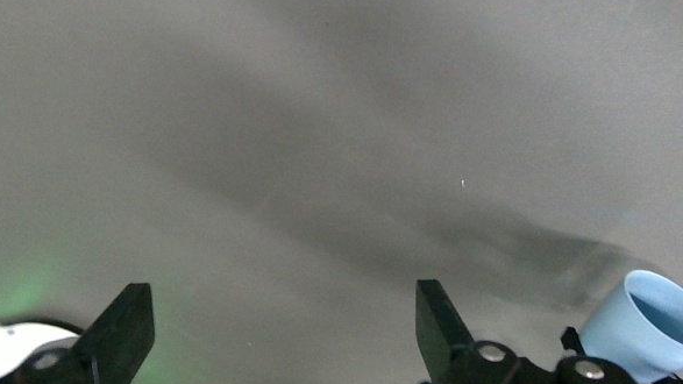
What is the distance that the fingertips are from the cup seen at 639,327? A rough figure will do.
roughly 14 inches
